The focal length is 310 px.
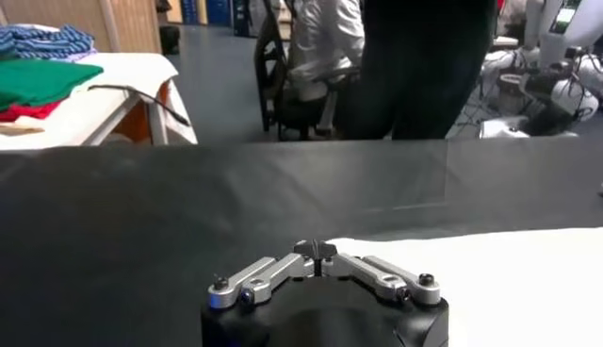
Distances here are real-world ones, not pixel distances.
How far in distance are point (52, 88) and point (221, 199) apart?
0.418 meters

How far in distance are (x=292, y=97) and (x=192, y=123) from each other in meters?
1.136

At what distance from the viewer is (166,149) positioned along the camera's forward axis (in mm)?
402

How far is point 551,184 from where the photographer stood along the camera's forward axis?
14.51 inches

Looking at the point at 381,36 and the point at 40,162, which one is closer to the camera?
the point at 40,162

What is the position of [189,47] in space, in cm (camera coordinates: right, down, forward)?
(-167.9, -189.5, 460.9)

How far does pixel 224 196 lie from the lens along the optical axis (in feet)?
1.069

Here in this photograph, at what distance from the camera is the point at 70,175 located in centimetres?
34.5

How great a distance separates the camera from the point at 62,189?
32.5 cm

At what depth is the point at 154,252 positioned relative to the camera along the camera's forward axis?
26.0 centimetres

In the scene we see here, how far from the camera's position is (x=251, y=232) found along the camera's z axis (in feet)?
0.929

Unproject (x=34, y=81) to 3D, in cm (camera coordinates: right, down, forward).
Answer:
(-45.3, -15.7, 51.8)

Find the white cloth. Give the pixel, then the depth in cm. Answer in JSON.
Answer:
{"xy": [509, 273], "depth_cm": 25.3}

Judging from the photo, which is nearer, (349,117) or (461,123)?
(349,117)

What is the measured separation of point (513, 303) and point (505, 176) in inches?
7.83

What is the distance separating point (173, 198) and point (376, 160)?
246mm

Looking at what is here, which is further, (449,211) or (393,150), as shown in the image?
(393,150)

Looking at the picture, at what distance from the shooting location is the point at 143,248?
262 millimetres
